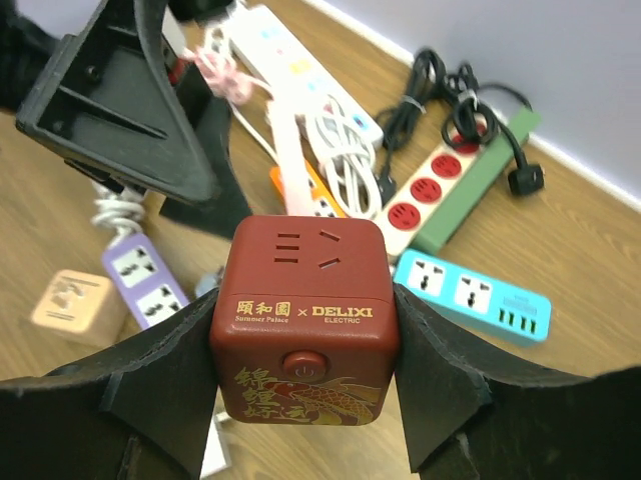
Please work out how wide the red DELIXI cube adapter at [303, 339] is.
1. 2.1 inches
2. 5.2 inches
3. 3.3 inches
1
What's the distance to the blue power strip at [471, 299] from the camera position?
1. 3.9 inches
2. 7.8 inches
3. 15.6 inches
3
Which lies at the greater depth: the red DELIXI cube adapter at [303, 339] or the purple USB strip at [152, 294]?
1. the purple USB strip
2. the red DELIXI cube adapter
1
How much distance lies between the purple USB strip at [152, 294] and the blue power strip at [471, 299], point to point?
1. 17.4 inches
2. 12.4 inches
2
